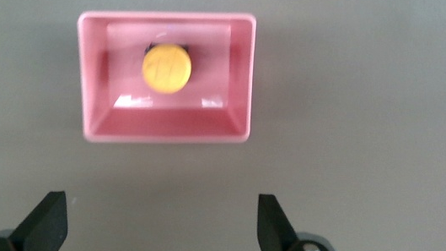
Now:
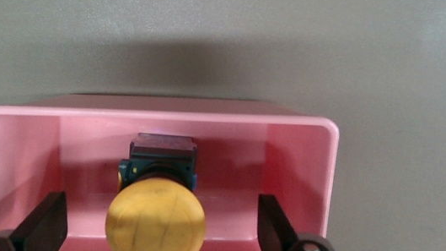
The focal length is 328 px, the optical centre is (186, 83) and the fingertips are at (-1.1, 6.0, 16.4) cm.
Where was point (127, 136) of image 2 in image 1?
[147, 42]
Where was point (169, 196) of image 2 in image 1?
[172, 50]
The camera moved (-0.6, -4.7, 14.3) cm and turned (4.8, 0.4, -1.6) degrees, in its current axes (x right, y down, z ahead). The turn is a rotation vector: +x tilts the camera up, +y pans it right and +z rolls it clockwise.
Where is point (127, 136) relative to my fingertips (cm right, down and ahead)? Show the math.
Same point in image 1: (147, 42)
Lens distortion: small
Without the rotation = (147, 42) rotated by (-4.8, -0.4, 1.6) degrees = (146, 69)
Shift in y = 69 − 136 = -67 px
Pixels from centre = 69 − 83 = -14 px
Depth = (focal length × move down − pixels from centre × move ahead) / shift = (328 × (-4.7) − (-14) × 14.3) / (-67) = (-1541.6 − (-200.2)) / (-67) = -1341.4 / (-67) = 20.0 cm
Right of the camera = (x − centre x) × depth / focal length = (127 − 186) × 20.0 / 328 = -3.6 cm
Down from the camera = (y − centre y) × depth / focal length = (136 − 83) × 20.0 / 328 = 3.2 cm
From the fingertips = (right, down, depth) − fingertips = (-3.6, 3.2, 20.0) − (-1.1, 6.0, 16.4) = (-2.5, -2.8, 3.6) cm
Between the fingers? no
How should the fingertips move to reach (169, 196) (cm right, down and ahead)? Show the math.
Same point in image 1: (172, 50)
Lens distortion: small
Without the rotation = (172, 50) rotated by (-4.8, -0.4, 1.6) degrees = (170, 77)
Shift in y = 77 − 196 = -119 px
Pixels from centre = 77 − 83 = -6 px
Depth = (focal length × move down − pixels from centre × move ahead) / shift = (328 × (-4.7) − (-6) × 14.3) / (-119) = (-1541.6 − (-85.8)) / (-119) = -1455.8 / (-119) = 12.2 cm
Right of the camera = (x − centre x) × depth / focal length = (169 − 186) × 12.2 / 328 = -0.6 cm
Down from the camera = (y − centre y) × depth / focal length = (196 − 83) × 12.2 / 328 = 4.2 cm
From the fingertips = (right, down, depth) − fingertips = (-0.6, 4.2, 12.2) − (-1.1, 6.0, 16.4) = (0.5, -1.8, -4.2) cm
Between the fingers? no
